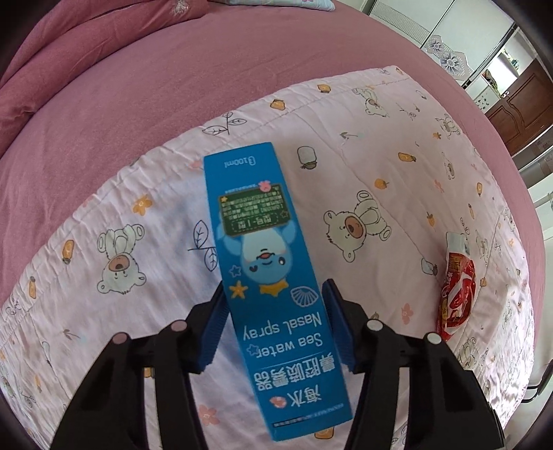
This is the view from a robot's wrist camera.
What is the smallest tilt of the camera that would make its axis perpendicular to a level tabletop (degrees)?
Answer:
around 20°
